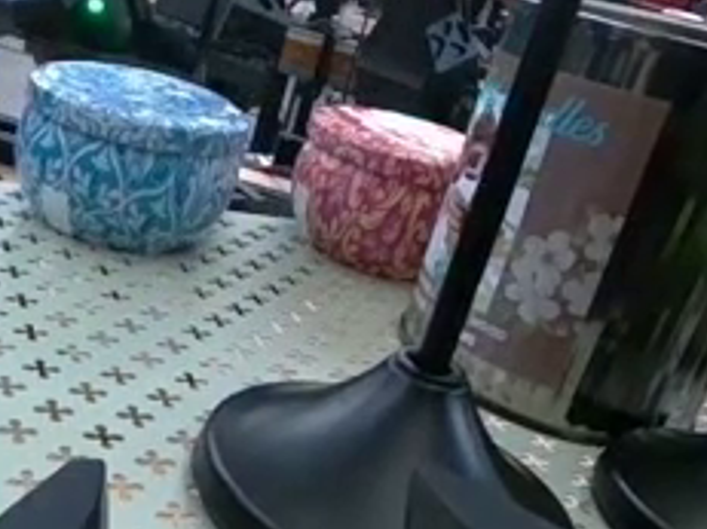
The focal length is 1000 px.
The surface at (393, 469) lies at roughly 22 centimeters from the camera.
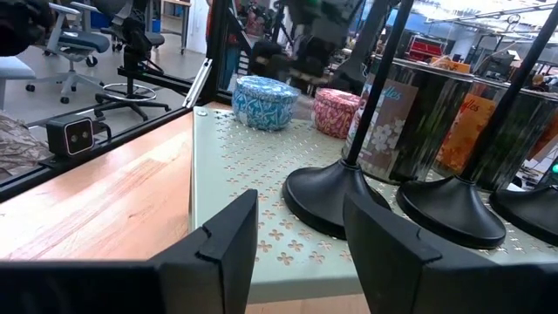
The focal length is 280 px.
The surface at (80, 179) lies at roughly 37 centimeters from the camera.
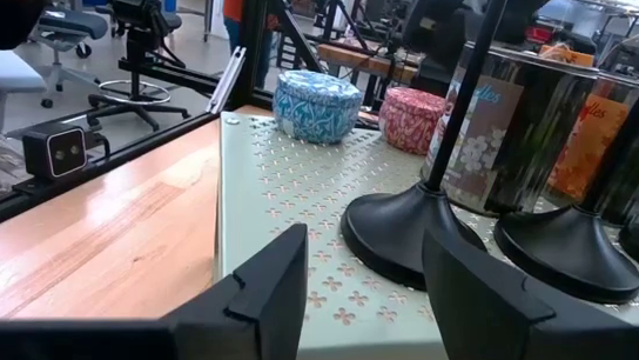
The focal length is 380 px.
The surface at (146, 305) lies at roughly 29 centimeters from the camera.
